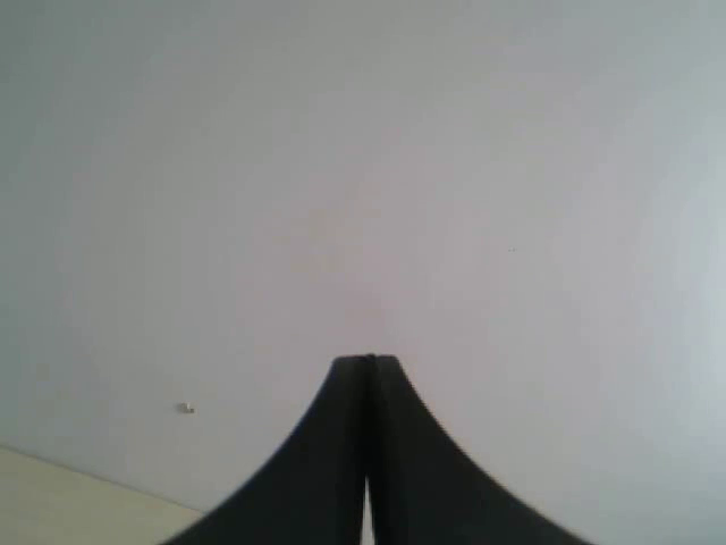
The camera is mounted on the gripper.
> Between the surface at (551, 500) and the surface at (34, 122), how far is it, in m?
0.902 meters
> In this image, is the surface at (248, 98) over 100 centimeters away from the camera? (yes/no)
No
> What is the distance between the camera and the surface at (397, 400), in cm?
9.6 centimeters
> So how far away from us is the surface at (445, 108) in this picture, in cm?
64.7 centimeters
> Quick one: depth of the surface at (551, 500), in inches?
36.0 inches
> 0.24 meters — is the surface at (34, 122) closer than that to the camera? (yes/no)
No
